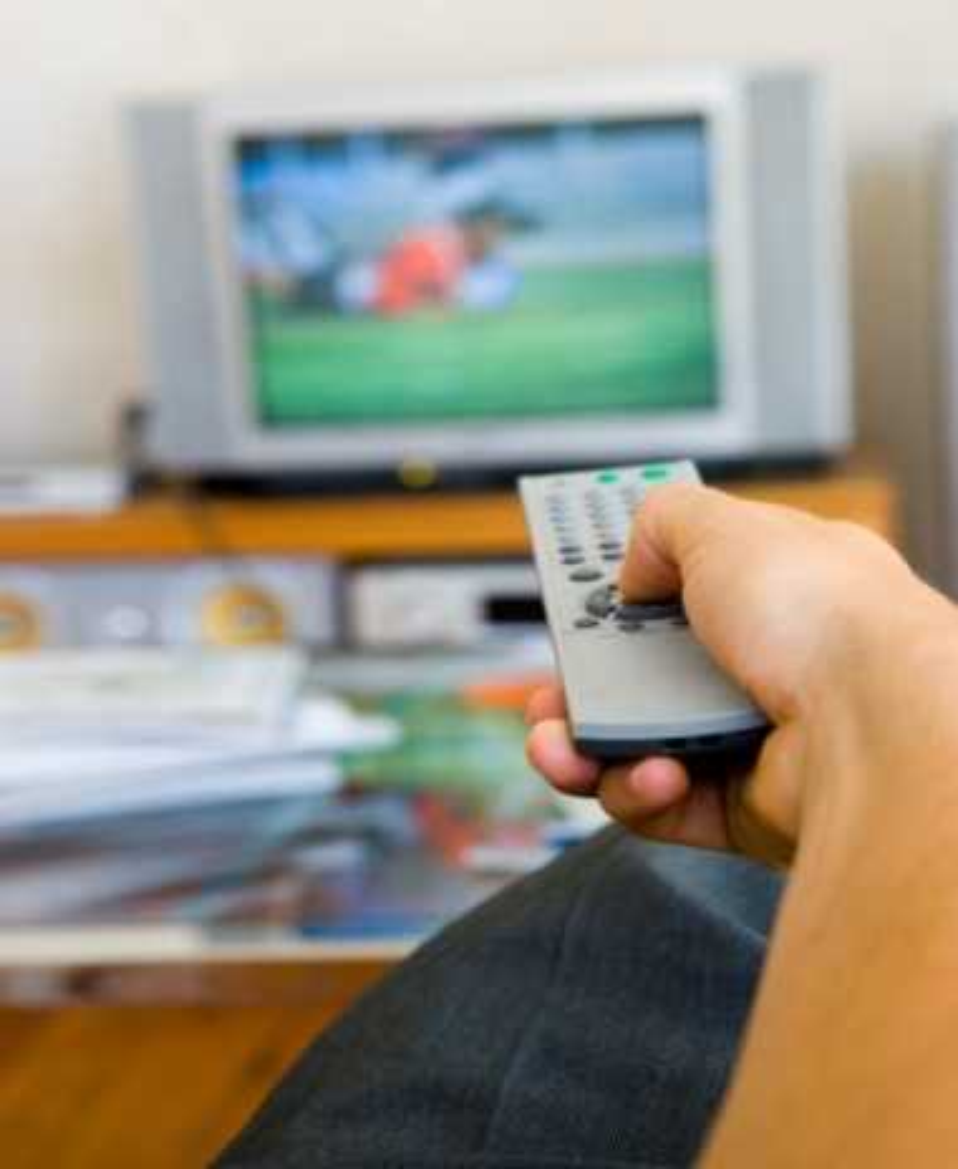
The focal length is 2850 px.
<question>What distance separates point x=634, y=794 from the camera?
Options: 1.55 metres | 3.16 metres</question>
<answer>1.55 metres</answer>
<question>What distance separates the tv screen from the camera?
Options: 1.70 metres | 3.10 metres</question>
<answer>3.10 metres</answer>
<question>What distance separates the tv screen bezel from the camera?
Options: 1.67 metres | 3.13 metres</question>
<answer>3.13 metres</answer>
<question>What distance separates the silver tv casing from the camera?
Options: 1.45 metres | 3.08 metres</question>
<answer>3.08 metres</answer>
